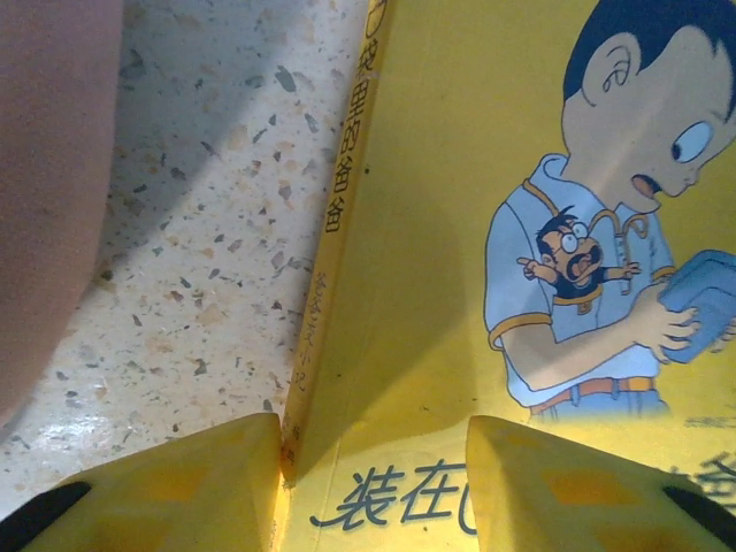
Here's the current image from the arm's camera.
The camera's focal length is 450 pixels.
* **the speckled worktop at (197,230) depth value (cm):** 9
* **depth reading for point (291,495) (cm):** 9
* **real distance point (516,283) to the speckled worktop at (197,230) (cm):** 7
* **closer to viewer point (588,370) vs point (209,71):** point (209,71)
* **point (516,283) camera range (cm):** 10
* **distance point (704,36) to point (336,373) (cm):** 11
